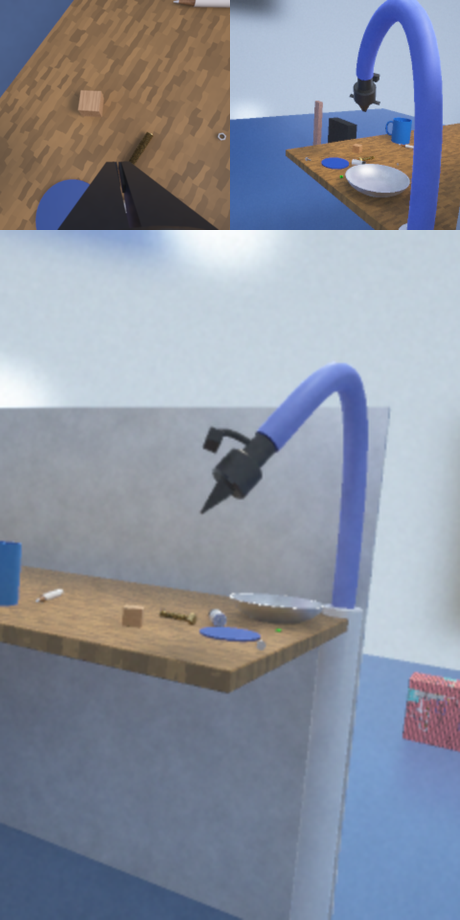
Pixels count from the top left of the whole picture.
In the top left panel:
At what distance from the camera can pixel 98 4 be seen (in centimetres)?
39.5

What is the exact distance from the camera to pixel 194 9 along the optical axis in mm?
374

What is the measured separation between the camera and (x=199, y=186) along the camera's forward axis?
0.958ft

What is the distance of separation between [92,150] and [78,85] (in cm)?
11.3

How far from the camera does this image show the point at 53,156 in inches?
12.53

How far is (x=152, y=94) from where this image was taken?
335 millimetres

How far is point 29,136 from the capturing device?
0.331 meters

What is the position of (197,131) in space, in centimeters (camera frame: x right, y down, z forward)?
(11.9, 2.3, 31.3)

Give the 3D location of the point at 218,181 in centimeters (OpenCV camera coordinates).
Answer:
(13.9, 8.9, 29.2)

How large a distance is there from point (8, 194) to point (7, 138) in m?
0.088

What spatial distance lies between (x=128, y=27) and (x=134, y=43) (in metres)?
0.036

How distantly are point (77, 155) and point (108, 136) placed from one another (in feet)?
0.183

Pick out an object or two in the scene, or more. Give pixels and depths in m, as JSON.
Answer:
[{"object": "marker", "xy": [218, 3], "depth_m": 0.359}, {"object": "bolt", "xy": [141, 148], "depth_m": 0.298}, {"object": "cube", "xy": [91, 103], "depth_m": 0.304}, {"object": "nut", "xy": [222, 134], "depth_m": 0.306}, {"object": "coaster", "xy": [58, 203], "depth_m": 0.294}]

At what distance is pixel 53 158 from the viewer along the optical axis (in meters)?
0.318

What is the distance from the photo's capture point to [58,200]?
0.970 ft
